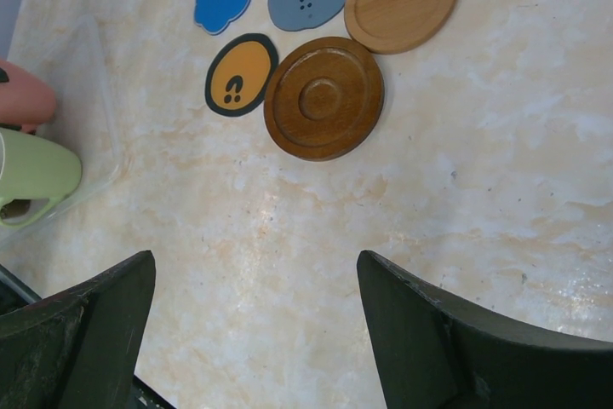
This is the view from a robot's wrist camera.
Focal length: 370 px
Operator: Would the centre of the photo get closer to the pale green cup at <23, 168> if the pale green cup at <23, 168> were nudged slightly rightward?
Robot: Yes
Operator: If the photo were rotated a quarter turn counterclockwise, would the pale green cup at <23, 168> end up nearer the top or bottom?
Robot: Bottom
